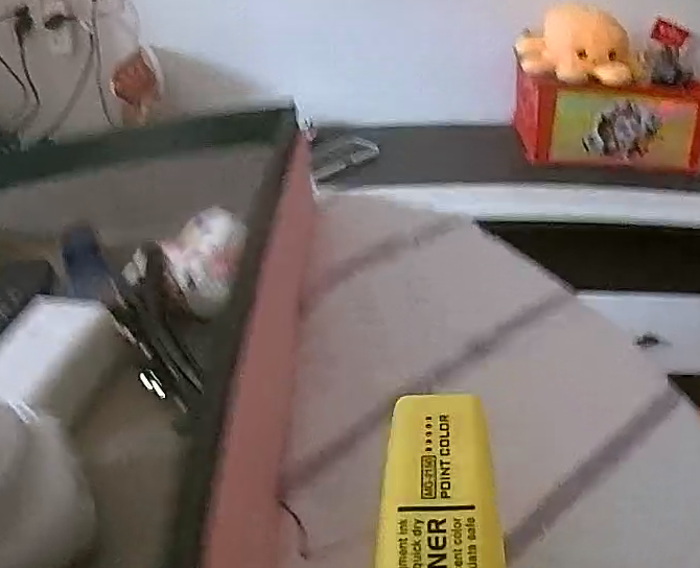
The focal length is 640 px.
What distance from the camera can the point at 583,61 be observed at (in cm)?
94.4

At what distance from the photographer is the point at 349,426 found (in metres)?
0.191

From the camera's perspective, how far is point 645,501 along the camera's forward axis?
15.7 centimetres

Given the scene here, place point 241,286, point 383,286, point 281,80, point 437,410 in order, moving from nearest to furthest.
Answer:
point 437,410
point 241,286
point 383,286
point 281,80

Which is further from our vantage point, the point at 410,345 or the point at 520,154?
the point at 520,154

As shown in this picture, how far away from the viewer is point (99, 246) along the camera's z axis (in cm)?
27.3

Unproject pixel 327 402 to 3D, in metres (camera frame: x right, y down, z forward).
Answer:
(-0.007, 0.037, 0.200)

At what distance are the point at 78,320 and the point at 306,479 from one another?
10.2 cm

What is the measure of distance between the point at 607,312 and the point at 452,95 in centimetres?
50.8

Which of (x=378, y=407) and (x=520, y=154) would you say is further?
(x=520, y=154)

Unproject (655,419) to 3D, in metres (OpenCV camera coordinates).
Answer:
(0.096, 0.040, 0.183)

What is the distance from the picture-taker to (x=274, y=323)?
0.637 ft

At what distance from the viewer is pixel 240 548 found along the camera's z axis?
0.433 feet

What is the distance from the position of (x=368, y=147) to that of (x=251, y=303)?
0.984m

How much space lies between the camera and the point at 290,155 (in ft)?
0.797

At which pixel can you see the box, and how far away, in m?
[259,458], 0.159 m

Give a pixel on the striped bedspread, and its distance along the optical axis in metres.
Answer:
[583, 396], 0.192 metres

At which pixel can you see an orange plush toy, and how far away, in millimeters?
[578, 39], 937 millimeters

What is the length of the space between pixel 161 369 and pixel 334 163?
912mm

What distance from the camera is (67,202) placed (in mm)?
295
